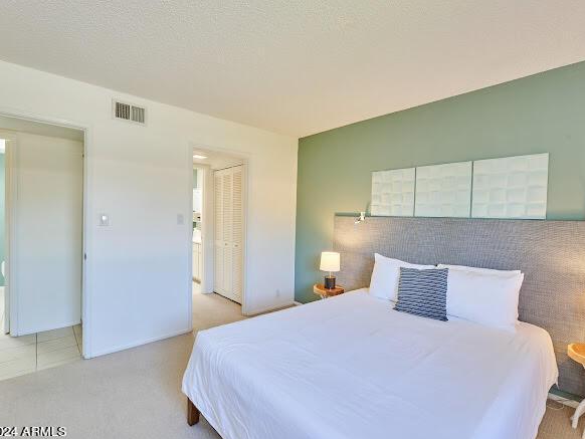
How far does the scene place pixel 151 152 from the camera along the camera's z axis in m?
2.99

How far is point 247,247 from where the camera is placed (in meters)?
3.81

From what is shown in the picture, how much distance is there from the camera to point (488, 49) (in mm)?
1912

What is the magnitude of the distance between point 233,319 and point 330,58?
10.2 feet

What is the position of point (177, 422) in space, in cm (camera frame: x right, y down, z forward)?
(-75, 133, 194)

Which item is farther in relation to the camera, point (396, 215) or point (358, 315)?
point (396, 215)

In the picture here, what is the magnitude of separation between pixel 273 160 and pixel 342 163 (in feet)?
3.15

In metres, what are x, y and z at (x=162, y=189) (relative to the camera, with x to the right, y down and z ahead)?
(-1.36, -0.32, 3.08)

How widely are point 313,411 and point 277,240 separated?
299cm

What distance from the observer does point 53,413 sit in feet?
6.56

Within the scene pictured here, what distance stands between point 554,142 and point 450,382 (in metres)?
1.98

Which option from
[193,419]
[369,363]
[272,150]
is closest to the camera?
[369,363]

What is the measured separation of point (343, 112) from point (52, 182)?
133 inches

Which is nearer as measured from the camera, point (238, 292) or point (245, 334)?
point (245, 334)

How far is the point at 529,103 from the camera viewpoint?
7.47 ft

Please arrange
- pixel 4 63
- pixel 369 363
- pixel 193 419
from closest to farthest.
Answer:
pixel 369 363 → pixel 193 419 → pixel 4 63

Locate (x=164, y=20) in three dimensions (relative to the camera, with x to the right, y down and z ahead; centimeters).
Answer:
(-75, -117, 173)

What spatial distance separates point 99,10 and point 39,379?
274 cm

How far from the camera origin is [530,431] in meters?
1.46

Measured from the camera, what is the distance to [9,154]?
313cm

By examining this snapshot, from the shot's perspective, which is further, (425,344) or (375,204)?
(375,204)

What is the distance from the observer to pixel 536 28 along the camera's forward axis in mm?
1684

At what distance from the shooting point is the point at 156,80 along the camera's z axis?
251 centimetres
